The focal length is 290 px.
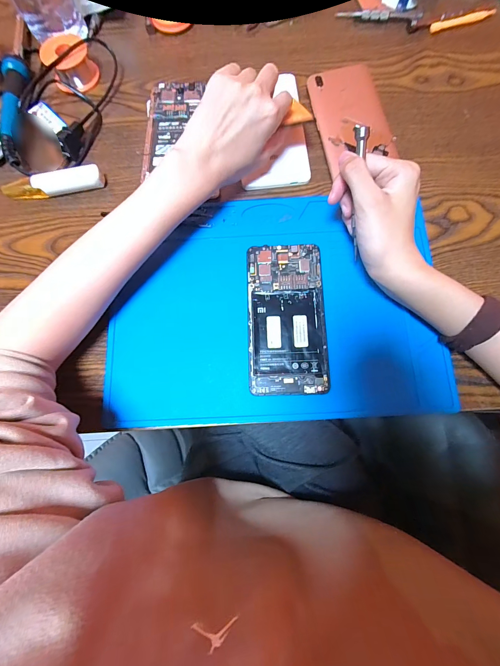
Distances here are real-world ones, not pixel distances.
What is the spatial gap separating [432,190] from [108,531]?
41.3 cm

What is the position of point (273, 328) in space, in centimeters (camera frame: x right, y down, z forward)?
(2.3, -0.4, 27.8)

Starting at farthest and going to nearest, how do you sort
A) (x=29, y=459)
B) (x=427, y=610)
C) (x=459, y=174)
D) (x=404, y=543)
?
(x=459, y=174)
(x=404, y=543)
(x=427, y=610)
(x=29, y=459)

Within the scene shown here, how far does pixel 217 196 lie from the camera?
328 mm

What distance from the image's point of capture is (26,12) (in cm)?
34.1

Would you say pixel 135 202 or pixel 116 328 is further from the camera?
pixel 116 328

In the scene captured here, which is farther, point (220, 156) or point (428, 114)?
point (428, 114)

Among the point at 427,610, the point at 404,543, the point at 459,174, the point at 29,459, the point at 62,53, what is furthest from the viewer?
the point at 62,53

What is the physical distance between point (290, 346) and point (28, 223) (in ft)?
1.037

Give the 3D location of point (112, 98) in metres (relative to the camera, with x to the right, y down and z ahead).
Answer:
(-0.167, -0.287, 0.368)

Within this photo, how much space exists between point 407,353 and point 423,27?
41.4cm

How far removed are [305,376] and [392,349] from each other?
0.291ft

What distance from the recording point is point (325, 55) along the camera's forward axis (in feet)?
1.203

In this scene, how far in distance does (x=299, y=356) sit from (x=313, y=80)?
1.068 feet

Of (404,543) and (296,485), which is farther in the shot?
(296,485)

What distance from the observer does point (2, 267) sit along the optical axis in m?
0.317

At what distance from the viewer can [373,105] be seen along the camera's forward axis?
0.325 m

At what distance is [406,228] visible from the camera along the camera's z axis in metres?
0.236

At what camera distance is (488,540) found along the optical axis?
1.271ft

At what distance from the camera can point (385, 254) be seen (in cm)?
23.7

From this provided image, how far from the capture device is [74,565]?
14.4 centimetres

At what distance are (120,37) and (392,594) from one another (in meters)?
0.706

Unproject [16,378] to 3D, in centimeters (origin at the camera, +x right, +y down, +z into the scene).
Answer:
(-17.0, 3.4, 21.6)
